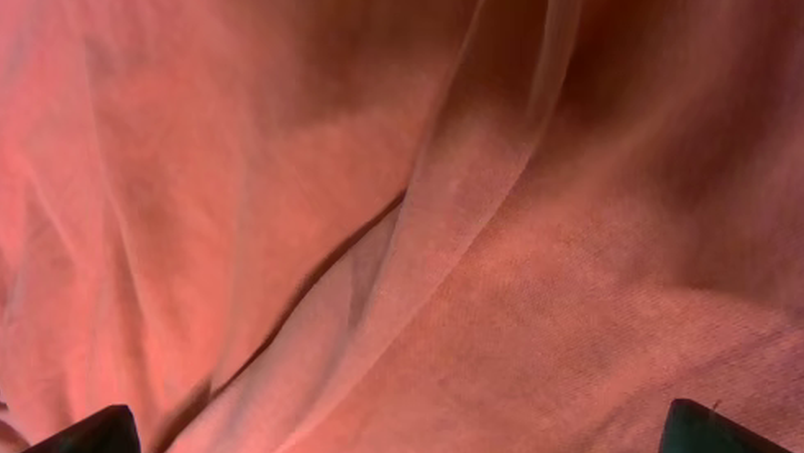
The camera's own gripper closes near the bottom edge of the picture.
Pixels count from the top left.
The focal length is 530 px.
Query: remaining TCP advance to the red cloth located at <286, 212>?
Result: 8.8 centimeters
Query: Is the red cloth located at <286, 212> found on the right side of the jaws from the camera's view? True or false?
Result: false
